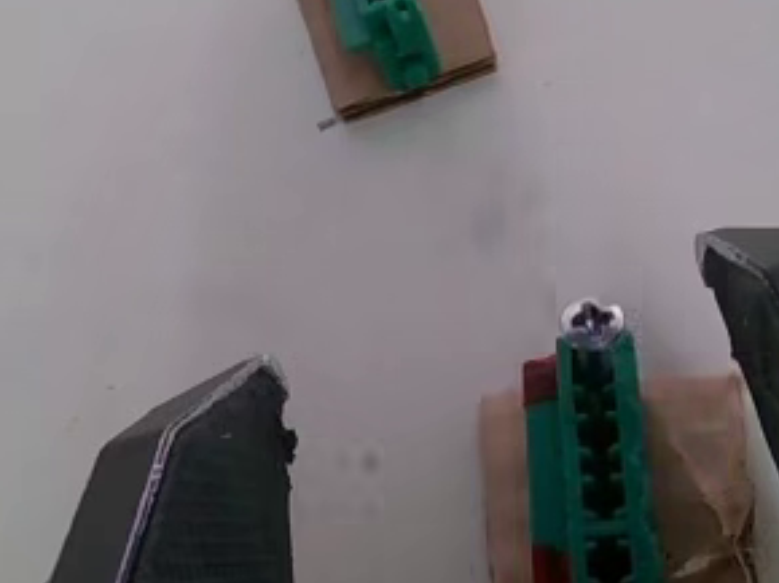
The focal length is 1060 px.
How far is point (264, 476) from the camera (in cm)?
10.7
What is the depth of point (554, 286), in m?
0.12
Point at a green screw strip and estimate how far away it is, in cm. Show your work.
Pixel: (600, 525)
Opposite edges: (532, 543), (658, 534)
Span in pixels = sqrt((658 - 532)^2 + (543 - 534)^2) = 126 px
Physical span ≈ 1.1 cm
Distance from the camera = focal length * physical span / span in pixels = 1060 * 1.1 / 126 = 9.3 cm
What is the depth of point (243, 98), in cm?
14.1
